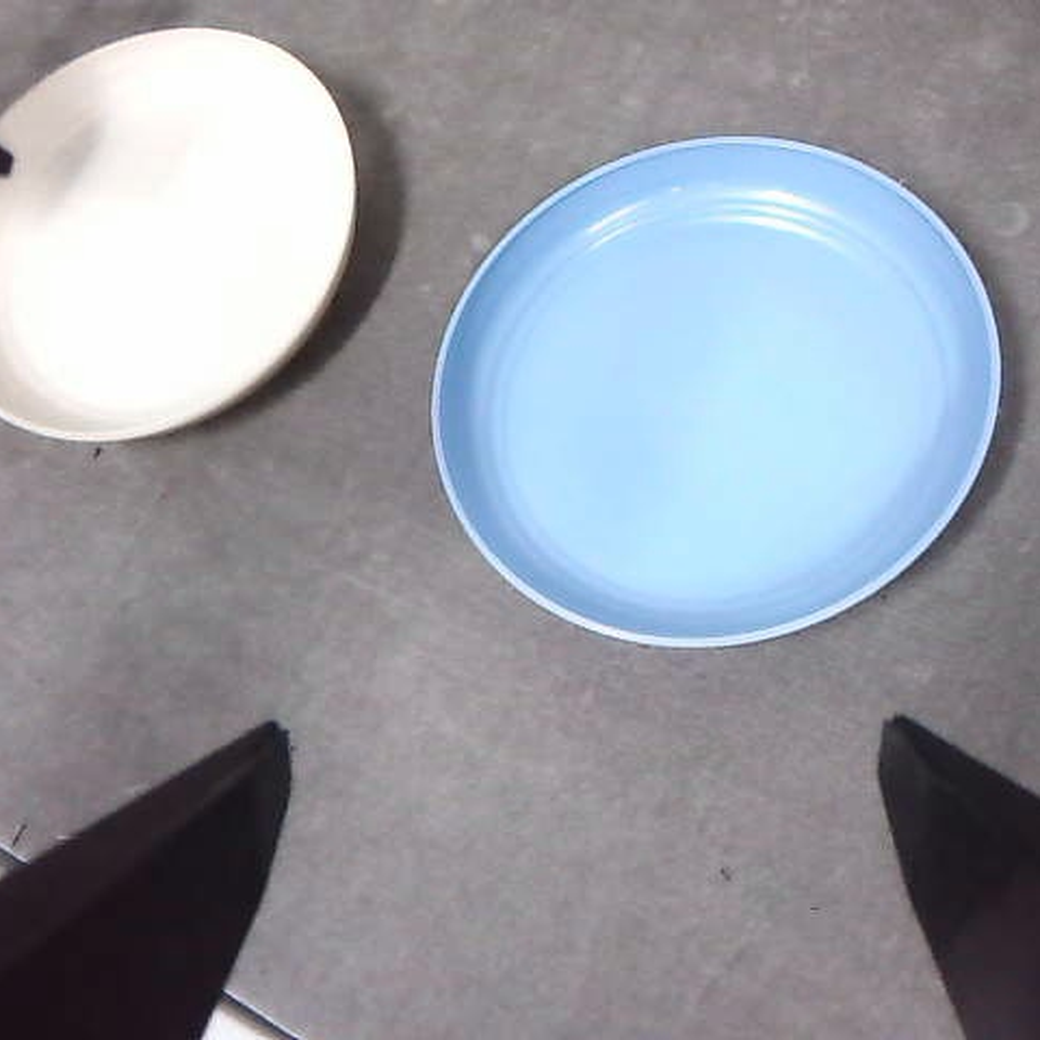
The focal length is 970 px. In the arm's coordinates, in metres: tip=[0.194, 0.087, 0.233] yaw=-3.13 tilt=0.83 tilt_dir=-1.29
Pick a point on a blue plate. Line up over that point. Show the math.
Blue plate: at (718, 391)
Spot straight below the gripper: (764, 876)
Error right in the image ~ -0.005 m
Error up in the image ~ 0.172 m
Image right, in the arm's axes = (cos(yaw), sin(yaw)) = (cos(-3.13), sin(-3.13)) = (-1.000, -0.012)
Image up, in the arm's axes = (-sin(yaw), cos(yaw)) = (0.012, -1.000)
Move = error right * image right + error up * image up = -0.005 * (-1.000, -0.012) + 0.172 * (0.012, -1.000) = (0.007, -0.172) m
Goal = tip + move = (0.194, 0.087) + (0.007, -0.172) = (0.201, -0.085) m
Length of the move = sqrt(0.007**2 + (-0.172)**2) = 0.172 m
Lined up before the move (within 0.02 m)? 0.172 >= 0.02, so no
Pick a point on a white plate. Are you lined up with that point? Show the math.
White plate: at (146, 228)
Spot straight below the gripper: (764, 876)
Error right in the image ~ -0.260 m
Error up in the image ~ 0.278 m
Image right, in the arm's axes = (cos(yaw), sin(yaw)) = (cos(-3.13), sin(-3.13)) = (-1.000, -0.012)
Image up, in the arm's axes = (-sin(yaw), cos(yaw)) = (0.012, -1.000)
Move = error right * image right + error up * image up = -0.260 * (-1.000, -0.012) + 0.278 * (0.012, -1.000) = (0.263, -0.275) m
Goal = tip + move = (0.194, 0.087) + (0.263, -0.275) = (0.457, -0.188) m
Length of the move = sqrt(0.263**2 + (-0.275)**2) = 0.381 m
Lined up (within 0.02 m)? 0.381 >= 0.02, so no
